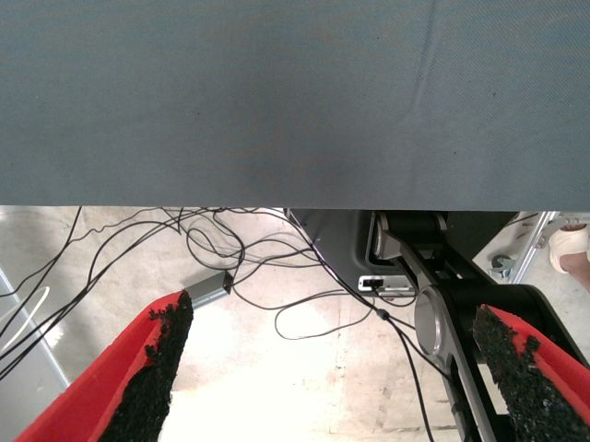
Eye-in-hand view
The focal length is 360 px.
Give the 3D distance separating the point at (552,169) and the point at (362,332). Just about 1427 mm.
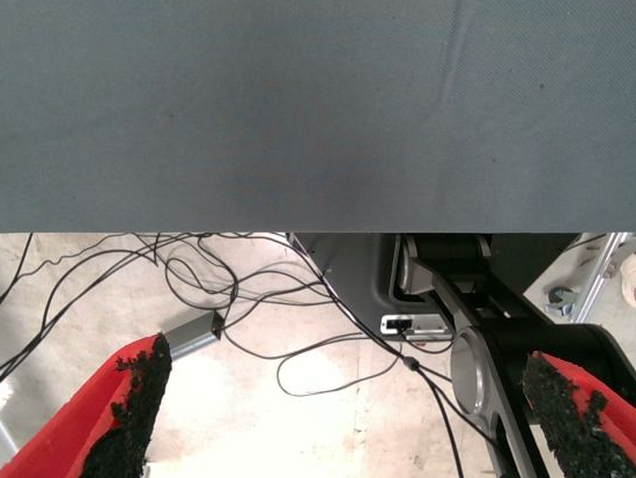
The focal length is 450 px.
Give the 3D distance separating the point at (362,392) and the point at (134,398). Just about 1587 mm.
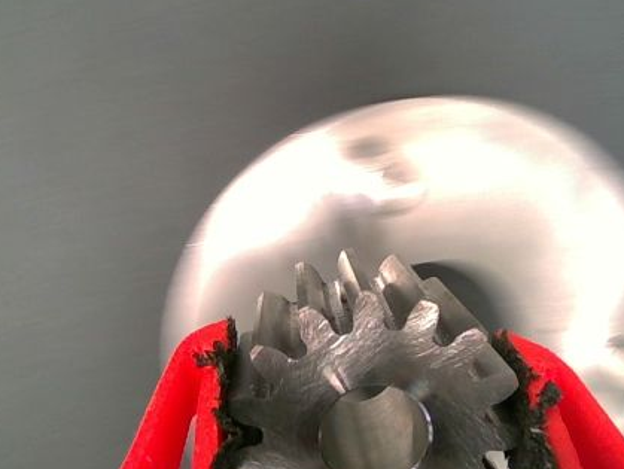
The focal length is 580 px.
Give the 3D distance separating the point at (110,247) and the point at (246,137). Just about 45 mm.
